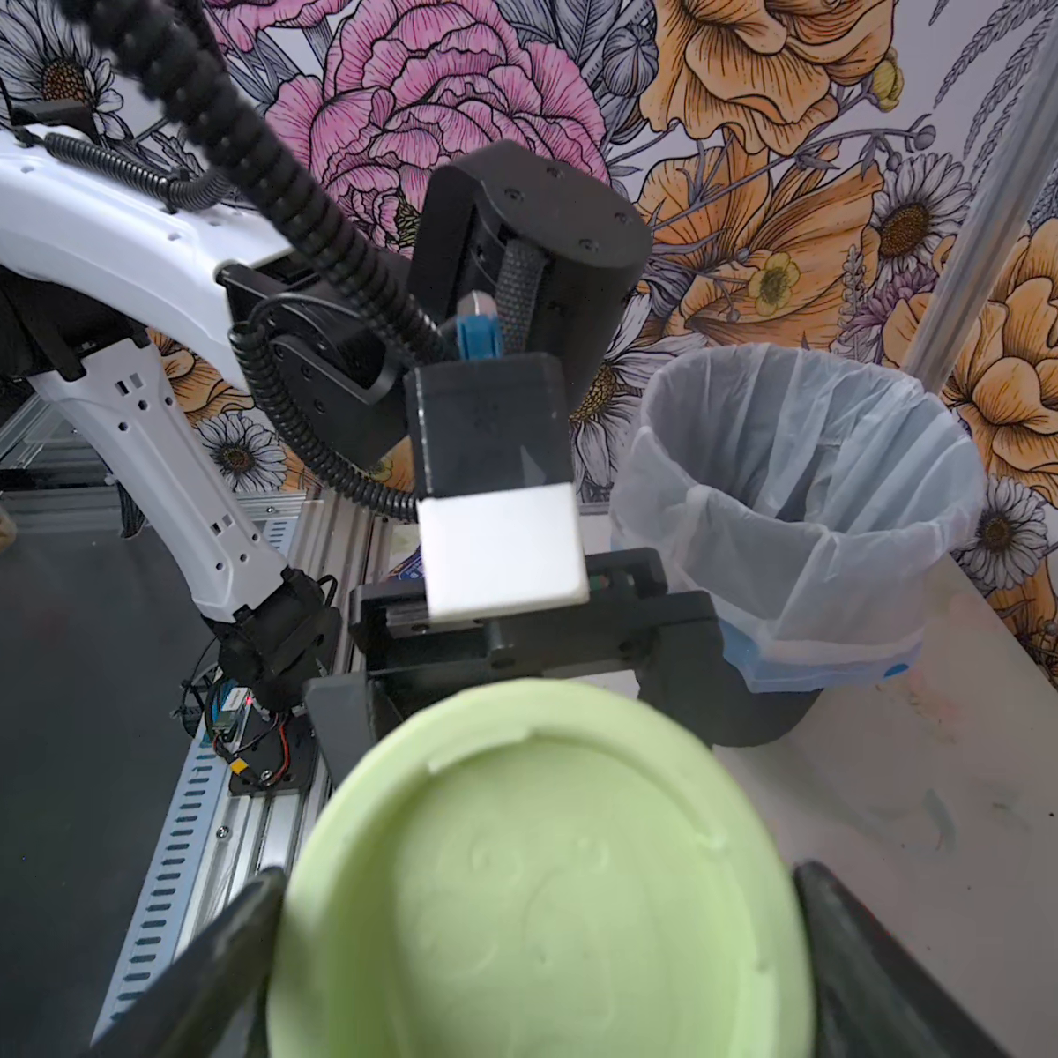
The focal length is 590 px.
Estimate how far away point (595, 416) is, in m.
0.759
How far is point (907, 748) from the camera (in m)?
0.558
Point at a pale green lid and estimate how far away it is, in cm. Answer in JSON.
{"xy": [540, 897], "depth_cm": 8.6}
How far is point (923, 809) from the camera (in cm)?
52.1
